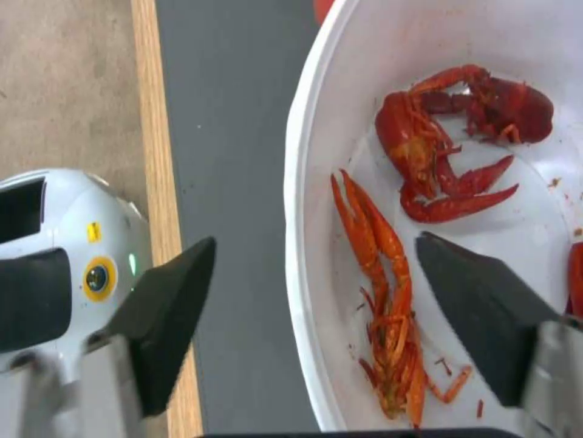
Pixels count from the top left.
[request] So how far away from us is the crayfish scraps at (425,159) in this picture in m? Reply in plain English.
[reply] The camera is separated from the crayfish scraps at (425,159) by 0.176 m.
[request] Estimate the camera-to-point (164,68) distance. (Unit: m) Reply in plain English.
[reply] The camera sees point (164,68) at a depth of 0.227 m.
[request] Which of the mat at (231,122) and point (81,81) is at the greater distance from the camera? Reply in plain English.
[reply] In terms of distance to the camera, between the mat at (231,122) and point (81,81) the larger belongs to point (81,81).
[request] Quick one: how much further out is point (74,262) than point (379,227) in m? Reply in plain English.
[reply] Relative to point (379,227), point (74,262) is further back by 0.578 m.
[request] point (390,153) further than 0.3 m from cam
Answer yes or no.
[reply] No
